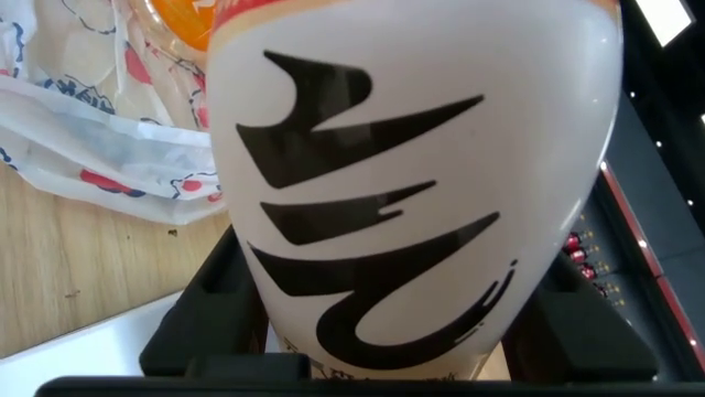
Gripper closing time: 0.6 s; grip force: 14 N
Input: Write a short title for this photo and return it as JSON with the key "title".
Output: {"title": "White Container with Black Brushstrokes Up Close"}
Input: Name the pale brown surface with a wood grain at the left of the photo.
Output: A wooden tabletop
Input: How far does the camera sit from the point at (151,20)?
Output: approx. 23.2 cm
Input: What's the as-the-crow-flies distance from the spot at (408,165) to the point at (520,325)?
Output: approx. 5.5 cm
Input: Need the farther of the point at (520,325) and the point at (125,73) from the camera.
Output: the point at (125,73)
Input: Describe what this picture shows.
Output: A white container with bold black brush-style markings fills the view in front of a black gripper, with a wooden surface and a printed plastic wrapper to the left.
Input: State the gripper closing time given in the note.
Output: The gripper closing time is 0.6 s.
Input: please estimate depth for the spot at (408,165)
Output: approx. 5.3 cm
